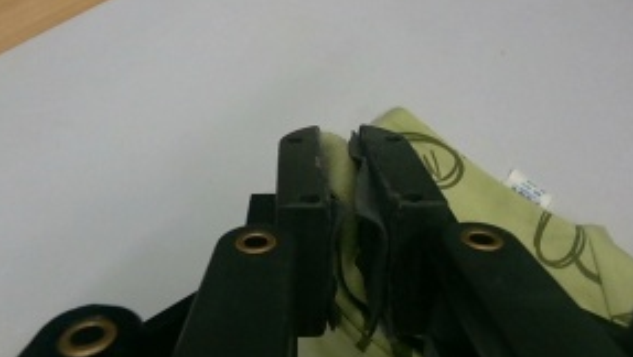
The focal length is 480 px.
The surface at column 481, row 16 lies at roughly 33.0 cm from the camera.
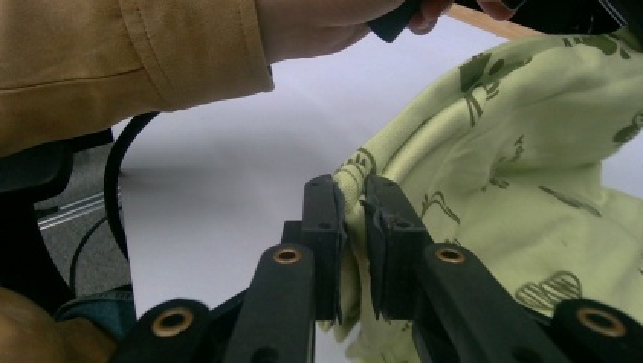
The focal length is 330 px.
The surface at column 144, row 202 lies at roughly 27.0 cm from the camera.
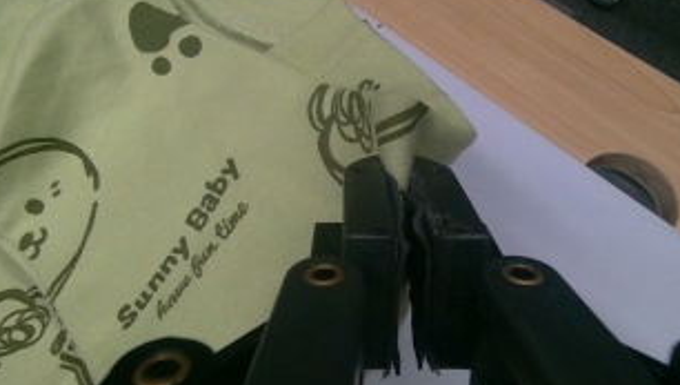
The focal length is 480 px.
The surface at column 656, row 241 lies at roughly 20.8 cm from the camera.
